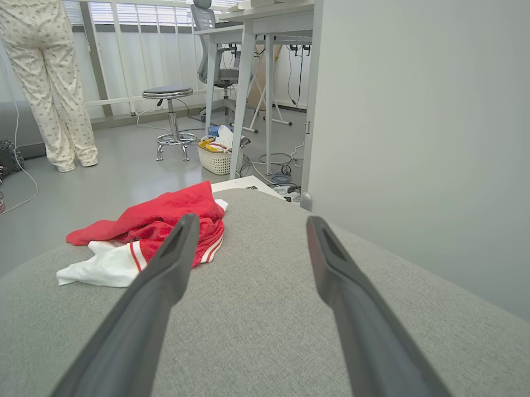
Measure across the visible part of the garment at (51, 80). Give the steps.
True size ≈ 30.2 cm
Opposite edges: (22, 87), (78, 74)
Apparent size = √((78 − 22)² + (87 − 74)²) = 57 px
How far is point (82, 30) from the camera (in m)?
2.42
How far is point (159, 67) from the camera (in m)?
2.89
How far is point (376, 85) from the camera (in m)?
0.54
